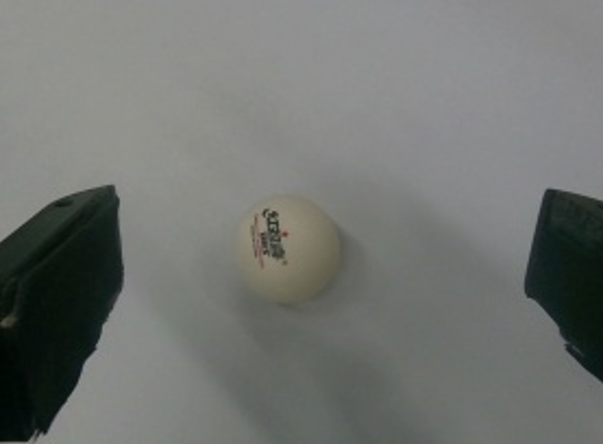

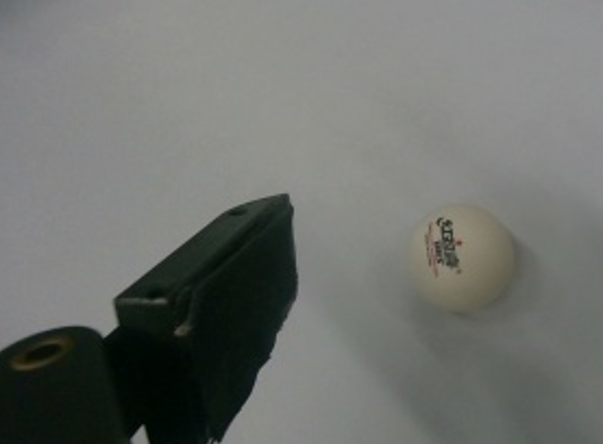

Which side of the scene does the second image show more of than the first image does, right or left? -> left
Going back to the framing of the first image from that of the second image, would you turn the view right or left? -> right
